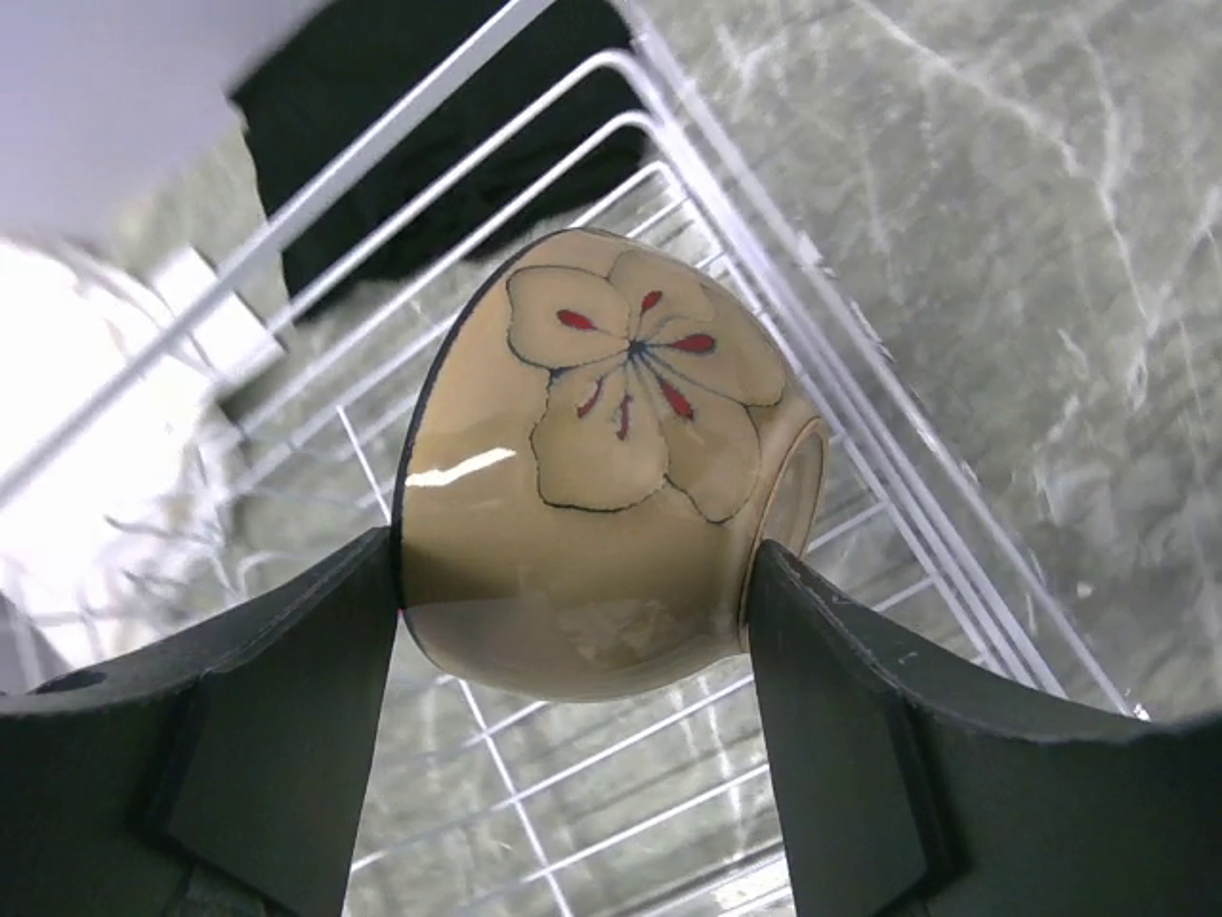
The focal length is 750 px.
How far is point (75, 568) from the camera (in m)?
0.431
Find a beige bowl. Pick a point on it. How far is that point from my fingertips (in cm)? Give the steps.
Where the fingertips would meet: at (578, 552), depth ~ 14.9 cm
Beige bowl: at (613, 434), depth ~ 13.0 cm
Ahead = object depth - fingertip depth = 13.0 - 14.9 = -1.9 cm
Right of the fingertips ~ 0.7 cm
Down from the fingertips ~ -2.3 cm
Straight-line distance = sqrt(ahead**2 + right**2 + down**2) = sqrt((-1.9)**2 + 0.7**2 + (-2.3)**2) = 3.1 cm
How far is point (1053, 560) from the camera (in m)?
0.267
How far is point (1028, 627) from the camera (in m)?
0.268
